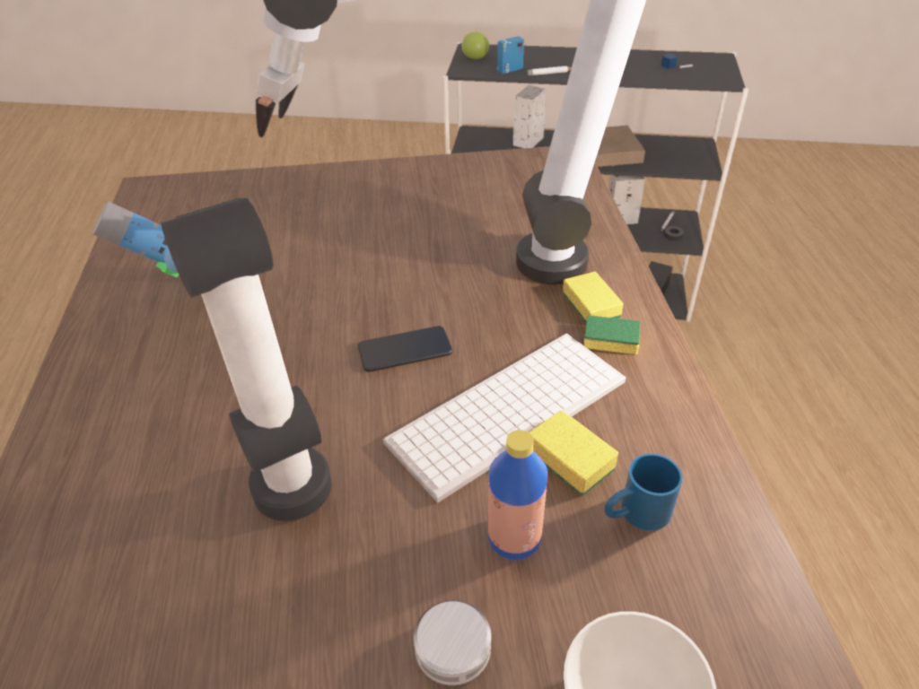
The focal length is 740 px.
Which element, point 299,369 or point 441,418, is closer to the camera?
point 441,418

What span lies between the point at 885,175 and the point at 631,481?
10.133ft

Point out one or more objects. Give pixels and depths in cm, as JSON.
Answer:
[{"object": "bottle", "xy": [516, 498], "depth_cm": 82.9}, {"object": "can", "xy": [452, 642], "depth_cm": 80.2}]

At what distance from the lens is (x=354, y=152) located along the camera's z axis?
3563 mm

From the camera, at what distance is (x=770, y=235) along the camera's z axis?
2986 millimetres

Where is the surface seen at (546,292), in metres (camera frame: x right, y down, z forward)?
(0.153, -0.093, 1.305)

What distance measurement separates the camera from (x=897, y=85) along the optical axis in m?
3.335

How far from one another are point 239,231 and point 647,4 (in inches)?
120.66

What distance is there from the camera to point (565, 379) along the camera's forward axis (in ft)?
3.674

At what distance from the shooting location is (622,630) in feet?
2.660

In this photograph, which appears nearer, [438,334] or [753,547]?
[753,547]

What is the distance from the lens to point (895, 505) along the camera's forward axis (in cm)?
202.4

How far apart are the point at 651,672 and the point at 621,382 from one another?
443 millimetres

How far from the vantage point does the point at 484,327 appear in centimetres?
123.9

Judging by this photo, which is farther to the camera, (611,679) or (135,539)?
(135,539)

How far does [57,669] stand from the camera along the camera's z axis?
824 mm

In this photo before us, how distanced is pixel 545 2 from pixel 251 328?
300.4 centimetres

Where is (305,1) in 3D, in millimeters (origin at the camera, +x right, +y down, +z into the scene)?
(-200, -447, 960)
